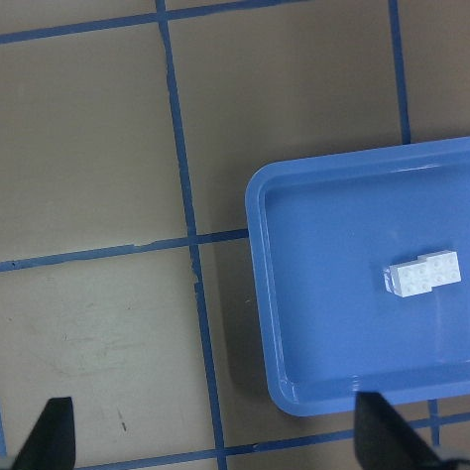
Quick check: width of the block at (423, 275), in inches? I'd put it at 1.5 inches.
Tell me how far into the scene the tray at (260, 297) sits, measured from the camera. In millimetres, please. 470 millimetres.
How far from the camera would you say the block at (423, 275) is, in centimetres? That's 47.6 centimetres.
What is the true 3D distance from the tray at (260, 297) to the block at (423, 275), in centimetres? Just about 17.2 centimetres.
